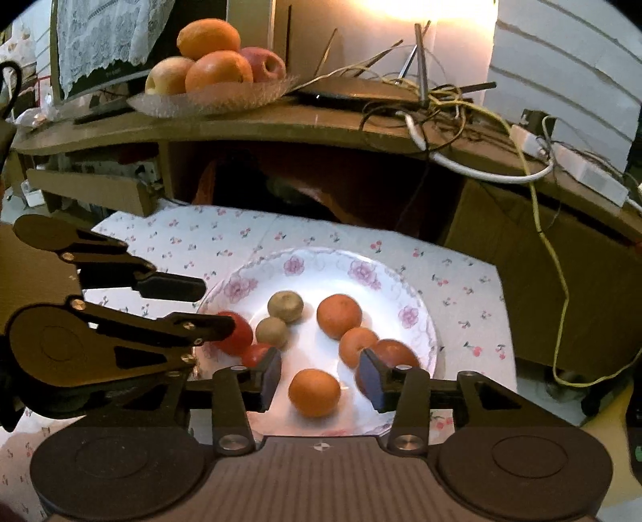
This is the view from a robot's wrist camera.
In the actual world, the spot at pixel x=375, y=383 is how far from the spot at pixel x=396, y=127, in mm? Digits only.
283
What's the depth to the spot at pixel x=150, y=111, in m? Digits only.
0.287
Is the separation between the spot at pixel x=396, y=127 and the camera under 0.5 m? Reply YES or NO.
YES
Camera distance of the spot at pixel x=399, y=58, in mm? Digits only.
482
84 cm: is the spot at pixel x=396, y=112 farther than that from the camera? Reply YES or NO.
NO
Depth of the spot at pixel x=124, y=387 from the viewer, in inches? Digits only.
3.4
